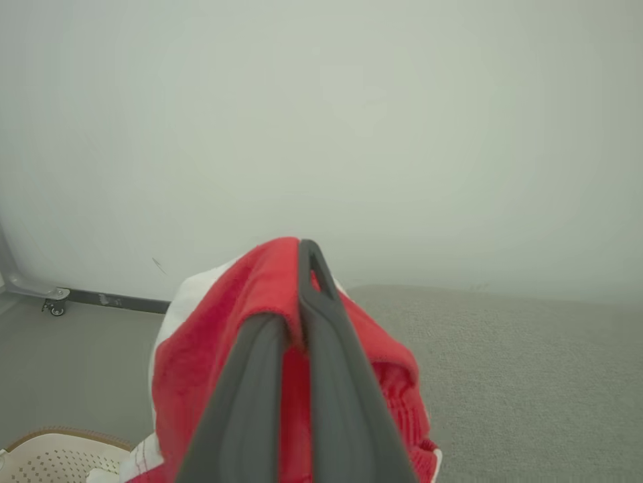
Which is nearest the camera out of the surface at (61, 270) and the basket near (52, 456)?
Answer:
The basket near (52, 456) is closer to the camera.
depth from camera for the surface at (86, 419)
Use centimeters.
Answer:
Its depth is about 62.0 centimeters.
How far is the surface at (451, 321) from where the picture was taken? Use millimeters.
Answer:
Its depth is about 451 millimeters.
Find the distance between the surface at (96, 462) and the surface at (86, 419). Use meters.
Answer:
My estimate is 0.199 meters.
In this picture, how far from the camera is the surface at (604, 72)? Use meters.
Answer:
Its depth is about 0.565 meters.
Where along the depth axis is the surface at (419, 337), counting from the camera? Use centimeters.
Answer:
Estimated at 42.2 centimeters.
